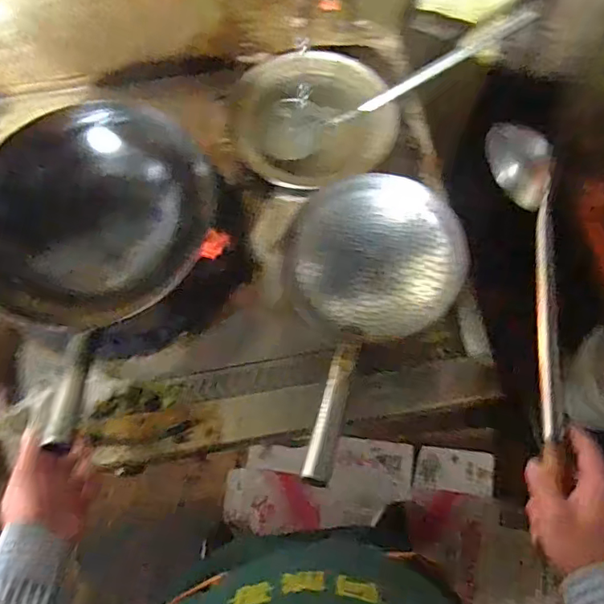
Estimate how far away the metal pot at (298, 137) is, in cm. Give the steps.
Edges: (228, 120), (401, 120)
Real size: about 33.2 cm
Size in pixels = 401 - 228 = 173 px
Focal length: about 530 px
Distance from the camera = focal length * real size / size in pixels = 530 * 33.2 / 173 = 101.7 cm
